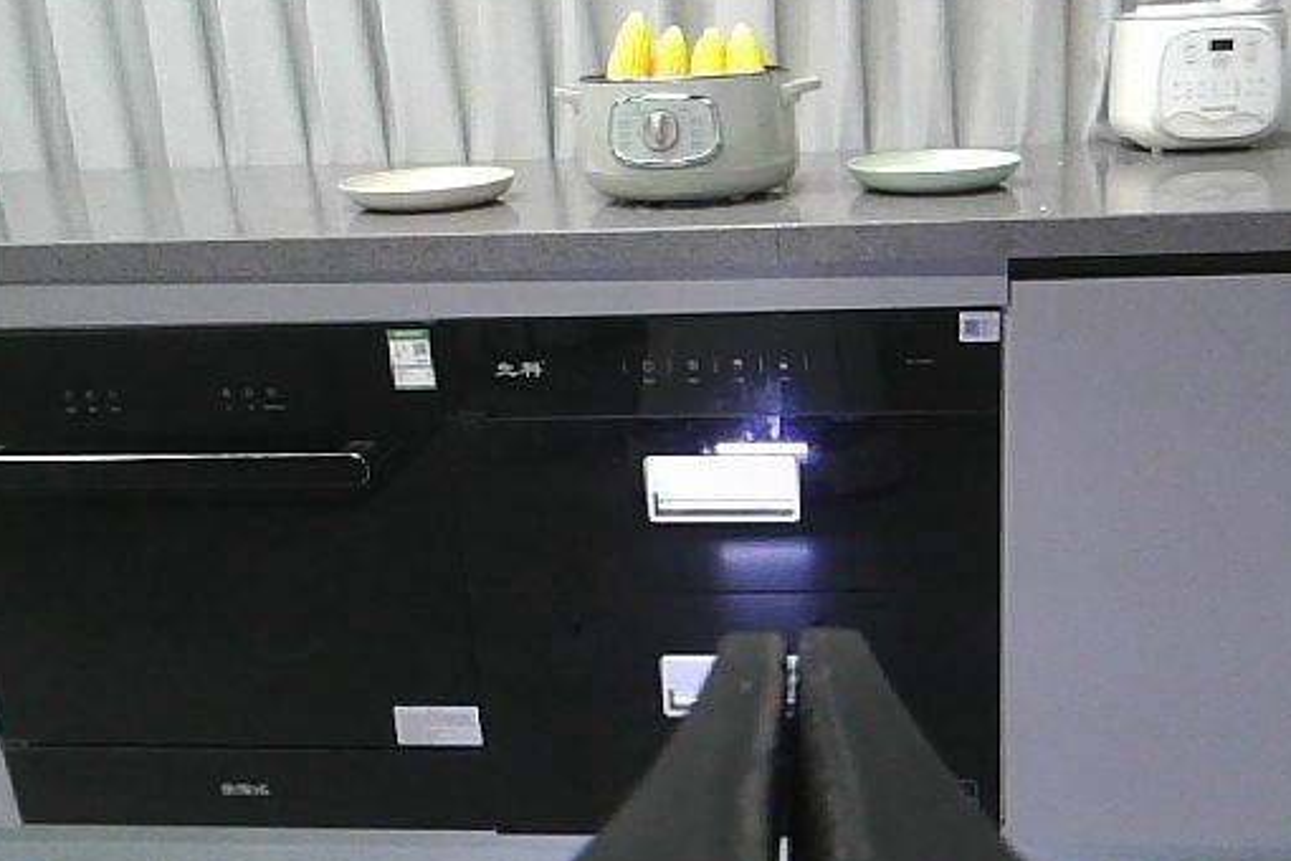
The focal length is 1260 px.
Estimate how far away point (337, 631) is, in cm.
141.3
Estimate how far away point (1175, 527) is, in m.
1.293
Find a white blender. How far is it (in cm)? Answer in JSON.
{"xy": [1196, 44], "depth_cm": 153.2}
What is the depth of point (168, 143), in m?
1.915
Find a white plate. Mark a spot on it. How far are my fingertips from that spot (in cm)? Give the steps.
Where the fingertips would meet: pixel (796, 725), depth ≈ 12.0 cm
White plate: pixel (454, 186), depth ≈ 139.2 cm
Ahead = object depth − fingertip depth = 139.2 − 12.0 = 127.2 cm
Right of the fingertips ≈ -37.6 cm
Down from the fingertips ≈ -27.9 cm
Straight-line distance = √(ahead² + right² + down²) = √(127.2² + (-37.6)² + (-27.9)²) = 135.5 cm
